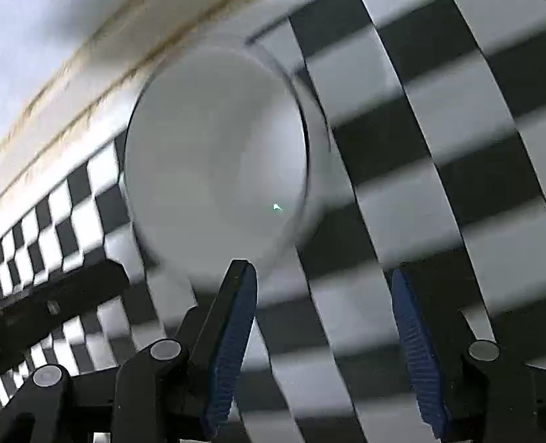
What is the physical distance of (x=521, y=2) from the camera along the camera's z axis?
146mm

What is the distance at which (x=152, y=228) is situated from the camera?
209 millimetres

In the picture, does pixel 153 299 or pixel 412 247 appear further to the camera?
pixel 153 299

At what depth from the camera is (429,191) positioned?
0.18 meters

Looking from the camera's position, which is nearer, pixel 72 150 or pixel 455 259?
pixel 455 259

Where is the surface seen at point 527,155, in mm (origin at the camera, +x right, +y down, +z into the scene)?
(113, -27, 157)

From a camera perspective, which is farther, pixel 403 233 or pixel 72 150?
pixel 72 150

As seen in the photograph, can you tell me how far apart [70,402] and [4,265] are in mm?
514

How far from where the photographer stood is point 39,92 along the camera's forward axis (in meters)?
0.29

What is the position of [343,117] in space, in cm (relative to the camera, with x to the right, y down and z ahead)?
(3.6, -5.3, 20.3)

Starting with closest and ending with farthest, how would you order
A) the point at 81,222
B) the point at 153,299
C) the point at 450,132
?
1. the point at 450,132
2. the point at 153,299
3. the point at 81,222

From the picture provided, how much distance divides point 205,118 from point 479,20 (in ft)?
0.47

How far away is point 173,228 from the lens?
0.689ft

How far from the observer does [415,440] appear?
20.0cm

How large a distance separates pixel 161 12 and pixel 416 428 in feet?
0.95

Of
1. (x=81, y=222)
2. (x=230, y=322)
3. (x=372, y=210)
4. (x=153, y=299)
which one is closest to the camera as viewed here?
(x=230, y=322)

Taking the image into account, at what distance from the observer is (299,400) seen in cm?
23.7

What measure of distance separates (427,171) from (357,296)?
0.07 metres

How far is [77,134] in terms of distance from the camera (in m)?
0.34

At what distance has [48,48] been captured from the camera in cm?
24.0

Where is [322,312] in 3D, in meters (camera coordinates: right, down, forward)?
(0.026, 0.051, 0.221)

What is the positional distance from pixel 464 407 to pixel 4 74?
33.1cm

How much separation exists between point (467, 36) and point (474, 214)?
0.279 feet
